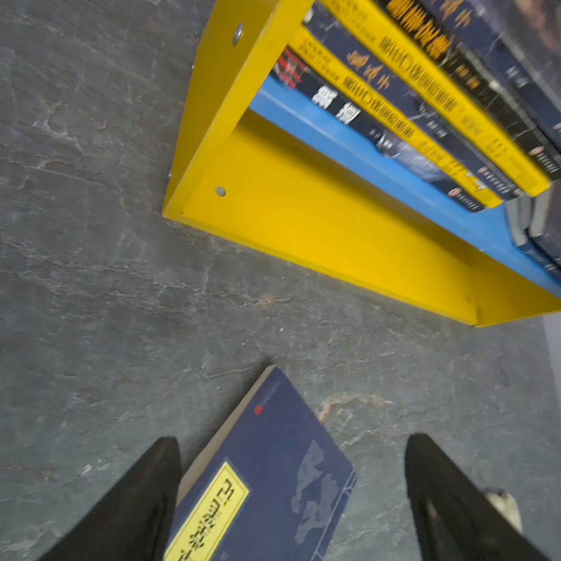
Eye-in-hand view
Q1. How much more must the gripper move forward for its fingers to be level with the yellow title label located at column 304, row 45 (centimeters)? Use a full sentence.
A1. The gripper's remaining advance to be level with the yellow title label located at column 304, row 45 is 12.5cm.

Q2. How far in front of the tool tip does the book located at column 267, row 484 sit along the approach axis, ignoring sideways offset (centimeters)? Use a full sentence.
A2. In the pointing direction, the distance still to close between the jaws and the book located at column 267, row 484 is 8.3cm.

Q3. alignment move for the book located at column 267, row 484 (centimeters)? Use a full sentence.
A3. The horizontal and vertical correction to target the book located at column 267, row 484 is 1.3cm to the left and 14.5cm down.

Q4. Align with the yellow title label located at column 304, row 45: left or right? Use a full sentence.
A4. In this image, the yellow title label located at column 304, row 45 sits on the gripper's right.

